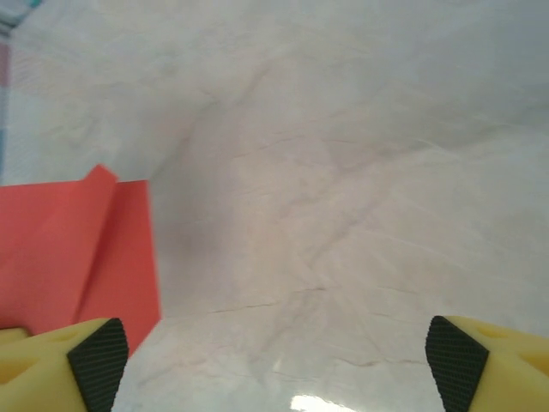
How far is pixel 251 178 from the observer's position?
0.885ft

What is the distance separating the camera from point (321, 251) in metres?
0.231

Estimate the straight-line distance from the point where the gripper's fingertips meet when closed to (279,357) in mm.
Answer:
168

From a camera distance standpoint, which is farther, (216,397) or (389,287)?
(216,397)

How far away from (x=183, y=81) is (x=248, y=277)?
20.1 centimetres

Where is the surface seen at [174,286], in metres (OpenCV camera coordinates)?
(-0.089, 0.073, 0.313)

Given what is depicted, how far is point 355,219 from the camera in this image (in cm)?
21.9

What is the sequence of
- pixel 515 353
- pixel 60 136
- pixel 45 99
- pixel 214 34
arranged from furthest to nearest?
pixel 45 99
pixel 60 136
pixel 214 34
pixel 515 353

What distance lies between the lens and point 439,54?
196 millimetres

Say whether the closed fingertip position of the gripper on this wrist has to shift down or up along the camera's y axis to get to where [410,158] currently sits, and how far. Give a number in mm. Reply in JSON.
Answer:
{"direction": "up", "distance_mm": 64}

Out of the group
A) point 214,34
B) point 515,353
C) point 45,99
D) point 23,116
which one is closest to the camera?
point 515,353

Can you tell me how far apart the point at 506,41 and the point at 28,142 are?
624 millimetres

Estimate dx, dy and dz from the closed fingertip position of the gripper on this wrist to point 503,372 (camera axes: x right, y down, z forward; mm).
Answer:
(43, -3, -29)

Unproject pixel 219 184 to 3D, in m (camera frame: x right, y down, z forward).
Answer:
(-0.044, -0.020, 0.289)

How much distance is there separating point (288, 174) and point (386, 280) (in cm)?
10.0

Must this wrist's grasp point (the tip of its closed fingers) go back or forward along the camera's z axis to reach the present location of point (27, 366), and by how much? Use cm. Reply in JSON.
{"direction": "back", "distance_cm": 2.4}

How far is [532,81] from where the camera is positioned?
17.0cm

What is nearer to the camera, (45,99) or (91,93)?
(91,93)

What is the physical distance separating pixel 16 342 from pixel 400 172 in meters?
0.195

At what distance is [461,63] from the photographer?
0.622 feet

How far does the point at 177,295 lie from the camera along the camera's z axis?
1.018 feet

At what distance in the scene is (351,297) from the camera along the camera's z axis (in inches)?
8.53

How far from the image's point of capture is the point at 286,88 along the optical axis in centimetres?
25.7

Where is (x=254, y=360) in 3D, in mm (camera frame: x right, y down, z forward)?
(-12, 117, 256)

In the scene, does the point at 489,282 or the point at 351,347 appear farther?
the point at 351,347

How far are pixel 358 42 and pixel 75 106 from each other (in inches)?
15.57

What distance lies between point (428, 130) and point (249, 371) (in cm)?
21.2
